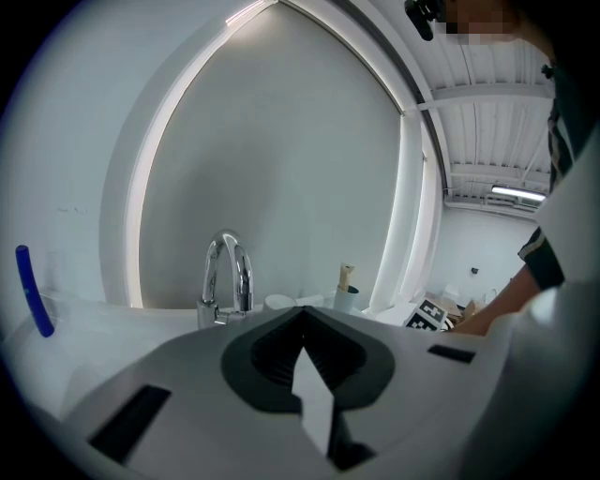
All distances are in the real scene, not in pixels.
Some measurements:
distance from point (x=379, y=264) to point (x=407, y=151) is roughly 42 inches
distance from point (x=328, y=257) to point (x=397, y=267) is roughly 29 inches
distance from point (x=301, y=275) to point (x=252, y=269) is roughly 9 inches
Comparing how far point (x=328, y=257) and point (x=407, y=151) are from the camera, the nearer is point (x=328, y=257).
